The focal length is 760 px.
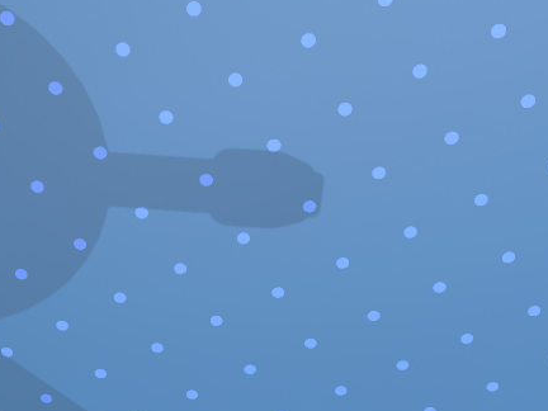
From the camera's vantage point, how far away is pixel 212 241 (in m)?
0.160

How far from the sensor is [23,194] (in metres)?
0.154

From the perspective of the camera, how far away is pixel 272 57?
143 mm

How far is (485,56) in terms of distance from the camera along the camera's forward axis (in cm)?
14.4

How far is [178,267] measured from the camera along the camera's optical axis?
16.3 cm

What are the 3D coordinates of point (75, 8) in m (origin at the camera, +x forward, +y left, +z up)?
(0.137, 0.037, 0.036)

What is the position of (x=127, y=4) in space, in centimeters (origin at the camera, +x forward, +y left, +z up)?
(13.7, 2.7, 3.7)

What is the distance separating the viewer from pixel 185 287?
165 millimetres

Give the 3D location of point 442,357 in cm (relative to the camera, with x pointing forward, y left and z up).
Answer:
(17.6, -3.8, -3.4)

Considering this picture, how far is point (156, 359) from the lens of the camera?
174mm

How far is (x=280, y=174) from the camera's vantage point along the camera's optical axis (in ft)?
0.505

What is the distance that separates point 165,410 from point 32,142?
73mm

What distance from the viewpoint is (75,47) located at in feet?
0.459
